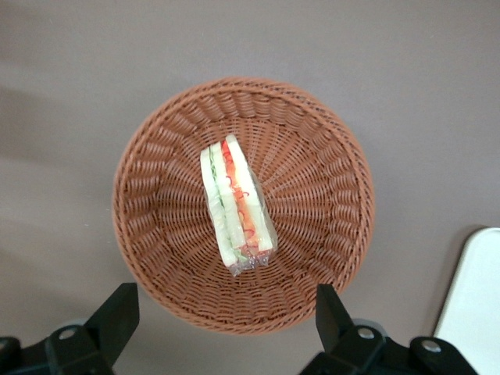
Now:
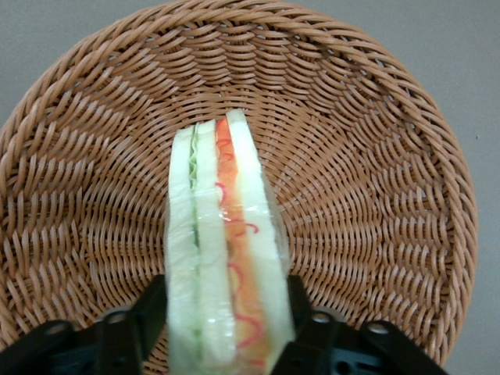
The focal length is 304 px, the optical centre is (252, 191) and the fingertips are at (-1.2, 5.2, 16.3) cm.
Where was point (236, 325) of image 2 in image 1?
[244, 233]
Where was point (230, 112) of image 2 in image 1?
[227, 136]
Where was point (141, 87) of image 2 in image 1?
[177, 132]
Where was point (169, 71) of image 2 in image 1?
[190, 121]
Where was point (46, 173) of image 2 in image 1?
[138, 187]
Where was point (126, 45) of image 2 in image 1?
[169, 115]
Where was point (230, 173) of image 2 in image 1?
[232, 170]
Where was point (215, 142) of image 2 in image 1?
[222, 154]
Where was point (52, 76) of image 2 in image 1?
[136, 137]
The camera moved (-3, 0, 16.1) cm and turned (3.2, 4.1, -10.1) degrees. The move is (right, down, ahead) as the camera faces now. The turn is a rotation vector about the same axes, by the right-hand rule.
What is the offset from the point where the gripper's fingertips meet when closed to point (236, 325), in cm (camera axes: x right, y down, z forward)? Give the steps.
Match in image 1: (244, 233)
Lens distortion: small
Without the rotation = (244, 233) rotated by (-3.2, -4.1, 10.1) degrees = (213, 247)
Shift in y = 247 - 325 = -78 px
Pixels from centre = 247 - 191 = 56 px
Depth = (focal length * move down - pixels from centre * move ahead) / shift = (304 * 0 - 56 * 16.1) / (-78) = (0 - 901.6) / (-78) = -901.6 / (-78) = 11.6 cm
Right of the camera = (x - centre x) * depth / focal length = (236 - 252) * 11.6 / 304 = -0.6 cm
Down from the camera = (y - centre y) * depth / focal length = (325 - 191) * 11.6 / 304 = 5.1 cm
Offset = (right, down, depth) - fingertips = (-0.6, 5.1, 11.6) - (-1.2, 5.2, 16.3) = (0.6, -0.1, -4.7) cm
Is that point where the fingertips would close? maybe
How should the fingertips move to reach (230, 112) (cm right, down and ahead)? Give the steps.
Match in image 1: (227, 136)
Lens distortion: small
Without the rotation = (227, 136) rotated by (-3.2, -4.1, 10.1) degrees = (214, 148)
Shift in y = 148 - 112 = 36 px
Pixels from centre = 148 - 191 = -43 px
Depth = (focal length * move down - pixels from centre * move ahead) / shift = (304 * 0 - (-43) * 16.1) / 36 = (0 - (-692.3)) / 36 = 692.3 / 36 = 19.2 cm
Right of the camera = (x - centre x) * depth / focal length = (230 - 252) * 19.2 / 304 = -1.4 cm
Down from the camera = (y - centre y) * depth / focal length = (112 - 191) * 19.2 / 304 = -5.0 cm
Offset = (right, down, depth) - fingertips = (-1.4, -5.0, 19.2) - (-1.2, 5.2, 16.3) = (-0.2, -10.2, 2.9) cm
Is that point where the fingertips would close? no
